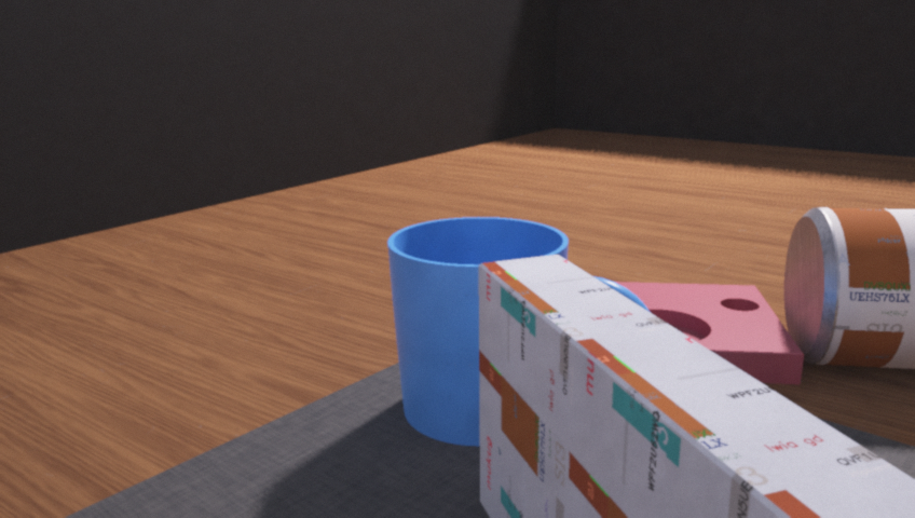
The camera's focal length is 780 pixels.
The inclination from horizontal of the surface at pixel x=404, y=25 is 90°.
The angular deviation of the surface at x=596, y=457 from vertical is 0°.
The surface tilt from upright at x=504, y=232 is 2°.
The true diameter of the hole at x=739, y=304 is 2 centimeters.
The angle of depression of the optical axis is 17°.
